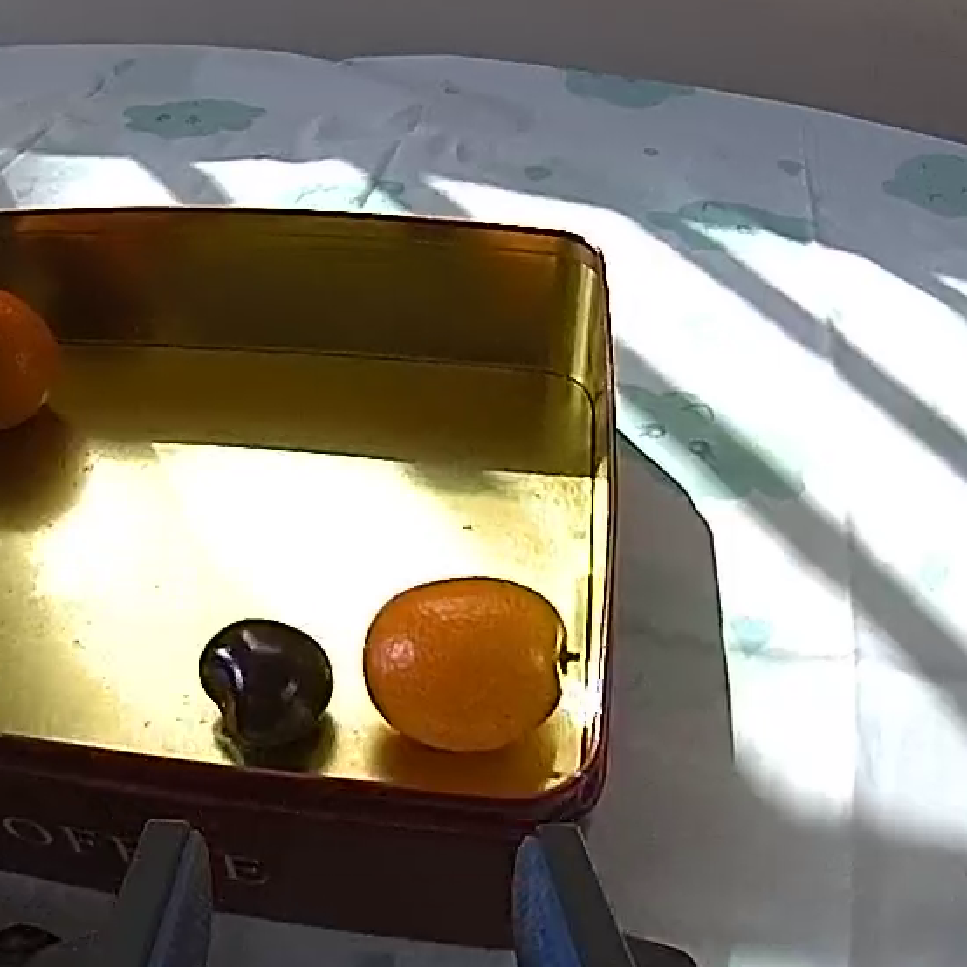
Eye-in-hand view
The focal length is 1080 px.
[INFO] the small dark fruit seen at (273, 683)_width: 2.4 cm
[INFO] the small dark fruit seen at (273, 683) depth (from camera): 21.3 cm
